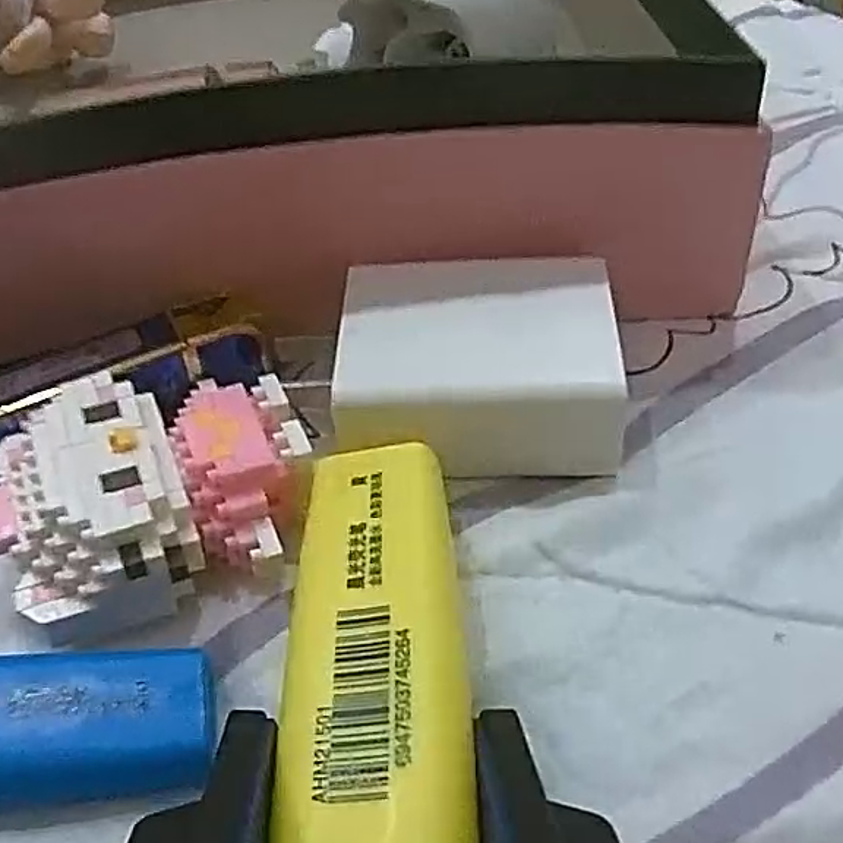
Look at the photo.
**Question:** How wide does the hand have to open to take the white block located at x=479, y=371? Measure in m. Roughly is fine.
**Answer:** That'd be about 0.05 m.

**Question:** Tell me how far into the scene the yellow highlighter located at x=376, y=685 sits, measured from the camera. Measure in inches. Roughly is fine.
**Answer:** Close to 4 in.

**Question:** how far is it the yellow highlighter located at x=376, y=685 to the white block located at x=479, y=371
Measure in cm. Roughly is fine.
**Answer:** Approximately 6 cm.

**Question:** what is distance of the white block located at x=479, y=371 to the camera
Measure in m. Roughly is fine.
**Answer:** It's 0.15 m away.

